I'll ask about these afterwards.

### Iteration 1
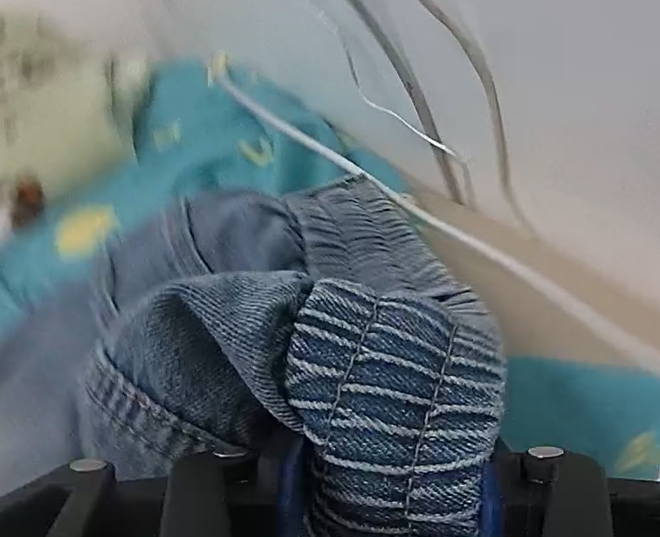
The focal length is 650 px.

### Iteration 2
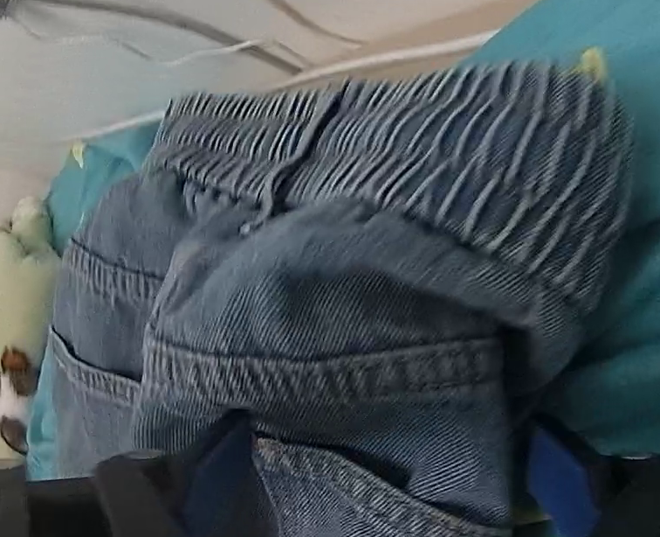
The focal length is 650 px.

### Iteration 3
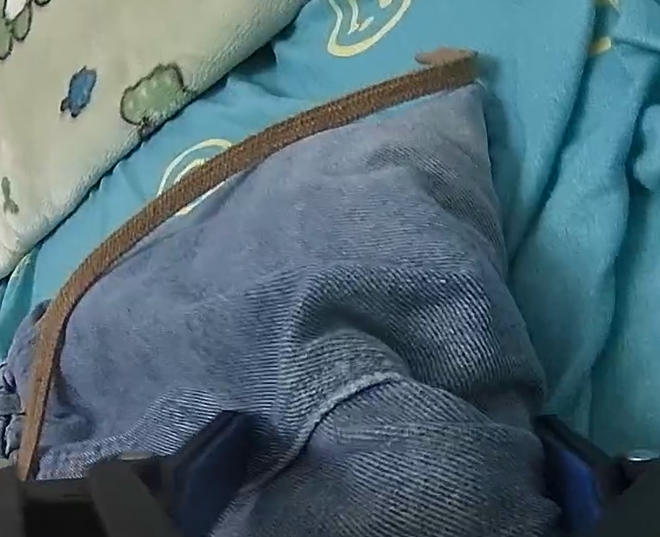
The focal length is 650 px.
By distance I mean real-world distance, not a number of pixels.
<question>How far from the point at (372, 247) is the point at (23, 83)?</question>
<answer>589 mm</answer>
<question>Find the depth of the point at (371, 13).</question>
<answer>344 mm</answer>
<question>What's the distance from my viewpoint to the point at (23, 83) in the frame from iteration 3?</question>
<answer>597 mm</answer>
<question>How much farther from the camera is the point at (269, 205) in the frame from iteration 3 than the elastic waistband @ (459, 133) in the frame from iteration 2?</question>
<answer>34 mm</answer>
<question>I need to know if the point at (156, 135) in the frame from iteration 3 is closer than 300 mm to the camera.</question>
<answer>no</answer>
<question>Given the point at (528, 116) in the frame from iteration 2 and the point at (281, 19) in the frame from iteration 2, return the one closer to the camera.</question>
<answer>the point at (528, 116) in the frame from iteration 2</answer>
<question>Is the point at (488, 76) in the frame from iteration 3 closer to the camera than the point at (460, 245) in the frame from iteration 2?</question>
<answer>no</answer>
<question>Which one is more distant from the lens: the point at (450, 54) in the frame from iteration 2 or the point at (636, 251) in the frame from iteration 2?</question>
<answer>the point at (450, 54) in the frame from iteration 2</answer>
